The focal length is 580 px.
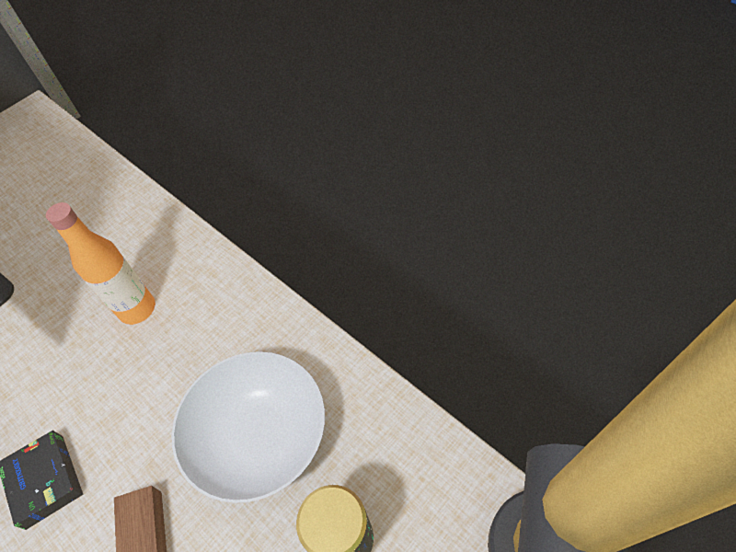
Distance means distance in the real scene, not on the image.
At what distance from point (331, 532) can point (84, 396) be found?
1.447 feet

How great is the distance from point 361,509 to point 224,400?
0.27 metres

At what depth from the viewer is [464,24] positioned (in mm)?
2299

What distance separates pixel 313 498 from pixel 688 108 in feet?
6.31

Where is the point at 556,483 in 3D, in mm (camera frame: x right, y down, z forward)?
(152, 167, 465)

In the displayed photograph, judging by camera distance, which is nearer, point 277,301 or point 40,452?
point 40,452

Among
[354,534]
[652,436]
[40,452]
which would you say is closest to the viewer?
[652,436]

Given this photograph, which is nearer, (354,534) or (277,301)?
(354,534)

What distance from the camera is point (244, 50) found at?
2321mm

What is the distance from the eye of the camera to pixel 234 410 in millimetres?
784

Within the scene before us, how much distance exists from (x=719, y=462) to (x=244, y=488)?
22.67 inches

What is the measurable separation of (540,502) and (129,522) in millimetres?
483

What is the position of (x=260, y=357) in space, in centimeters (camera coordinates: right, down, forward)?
(-14.4, 10.9, 77.7)

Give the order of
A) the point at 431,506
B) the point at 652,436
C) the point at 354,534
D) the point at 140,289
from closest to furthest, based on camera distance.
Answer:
the point at 652,436, the point at 354,534, the point at 431,506, the point at 140,289

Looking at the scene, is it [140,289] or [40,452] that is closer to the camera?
[40,452]

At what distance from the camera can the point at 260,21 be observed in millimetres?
2422

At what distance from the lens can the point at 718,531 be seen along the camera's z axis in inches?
48.67

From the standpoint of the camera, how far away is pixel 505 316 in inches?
61.54

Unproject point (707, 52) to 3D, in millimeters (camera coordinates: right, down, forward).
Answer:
(1230, -807, 2089)

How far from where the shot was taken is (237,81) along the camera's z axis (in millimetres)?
2214

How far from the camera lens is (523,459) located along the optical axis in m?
1.35

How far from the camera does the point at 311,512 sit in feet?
1.98

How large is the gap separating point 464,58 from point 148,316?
1719 millimetres
